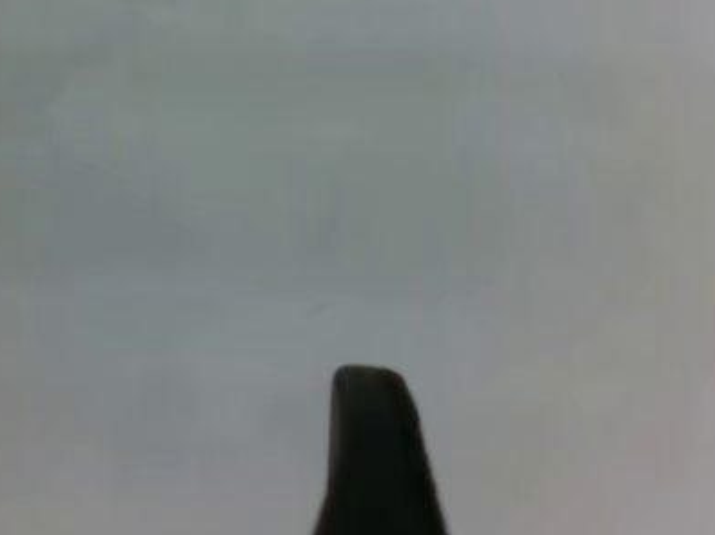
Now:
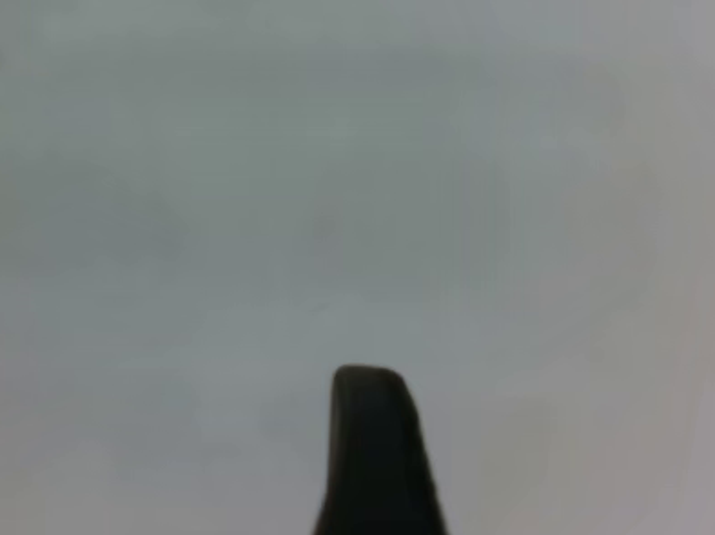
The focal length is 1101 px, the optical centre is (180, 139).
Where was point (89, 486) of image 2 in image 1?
[90, 486]
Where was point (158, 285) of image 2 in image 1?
[158, 285]
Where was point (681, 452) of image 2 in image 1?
[681, 452]
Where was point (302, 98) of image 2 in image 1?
[302, 98]
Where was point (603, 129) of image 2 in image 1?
[603, 128]
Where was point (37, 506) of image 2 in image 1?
[37, 506]
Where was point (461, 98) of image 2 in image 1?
[462, 98]
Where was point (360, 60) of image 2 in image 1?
[360, 59]
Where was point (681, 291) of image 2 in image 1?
[681, 290]
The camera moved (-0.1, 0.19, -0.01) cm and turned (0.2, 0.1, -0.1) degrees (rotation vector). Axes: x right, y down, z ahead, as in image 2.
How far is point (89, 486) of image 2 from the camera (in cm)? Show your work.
Match in image 1: (90, 486)
Lens distortion: small
Without the rotation = (90, 486) rotated by (-0.2, -0.1, 0.1) degrees = (87, 490)
Disparity in y = 490 - 486 = 4 px, too small to triangulate
Estimated depth: about 47.2 cm
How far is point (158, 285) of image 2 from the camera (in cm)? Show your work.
Match in image 1: (158, 285)
Lens distortion: small
Without the rotation = (158, 285) rotated by (-0.2, -0.1, 0.1) degrees = (156, 289)
Disparity in y = 289 - 285 = 4 px, too small to triangulate
Estimated depth: about 51.5 cm
